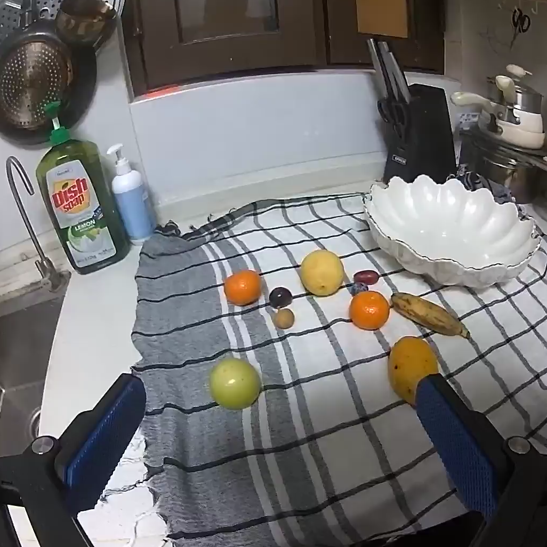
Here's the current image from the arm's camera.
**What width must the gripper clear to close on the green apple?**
About 47 millimetres.

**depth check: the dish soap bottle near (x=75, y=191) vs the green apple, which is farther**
The dish soap bottle.

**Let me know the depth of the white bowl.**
About 507 millimetres.

